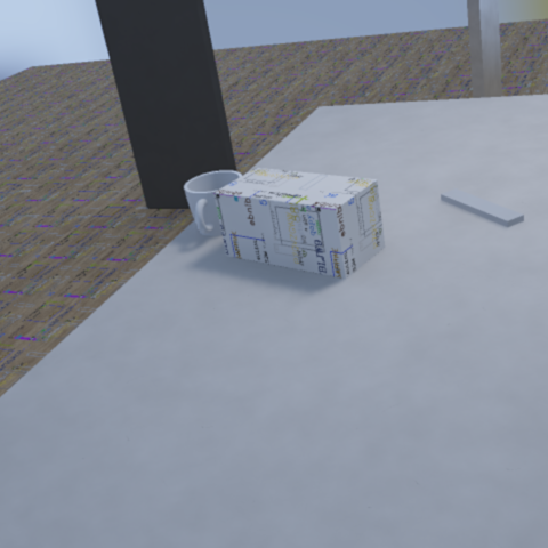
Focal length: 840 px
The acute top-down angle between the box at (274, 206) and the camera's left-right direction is 38 deg.
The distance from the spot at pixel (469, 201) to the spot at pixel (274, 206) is 25.7 cm.
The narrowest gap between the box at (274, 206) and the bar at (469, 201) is 12.7 cm.
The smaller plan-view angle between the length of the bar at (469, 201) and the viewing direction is 22 deg.
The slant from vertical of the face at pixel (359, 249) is 0 deg.
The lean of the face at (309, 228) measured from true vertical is 0 deg.
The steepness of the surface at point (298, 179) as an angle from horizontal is 0 deg.
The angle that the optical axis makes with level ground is 26 deg.
